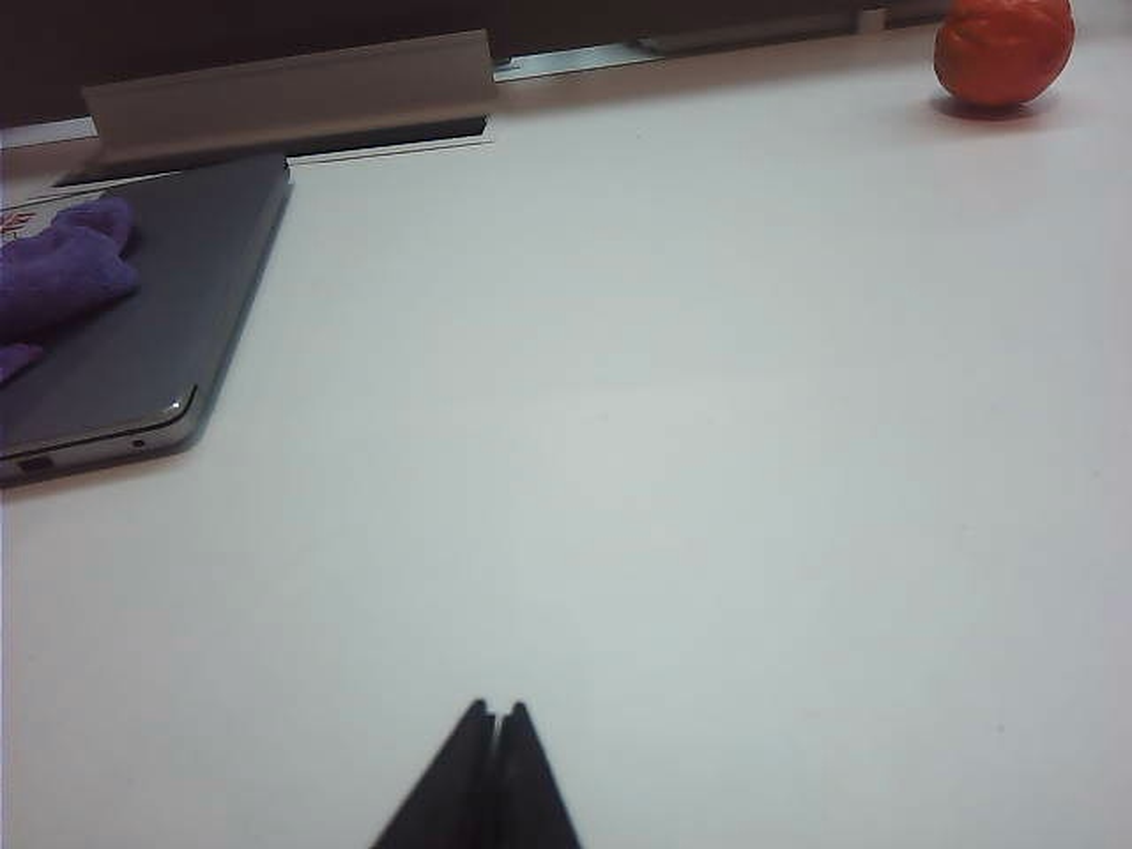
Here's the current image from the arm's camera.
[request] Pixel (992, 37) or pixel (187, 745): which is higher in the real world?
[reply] pixel (992, 37)
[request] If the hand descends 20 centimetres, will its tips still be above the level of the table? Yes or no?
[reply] no
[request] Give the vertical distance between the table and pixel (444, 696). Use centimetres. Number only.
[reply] 0.0
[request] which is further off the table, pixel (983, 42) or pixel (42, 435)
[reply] pixel (983, 42)
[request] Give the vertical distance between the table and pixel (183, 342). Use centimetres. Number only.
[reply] 2.1
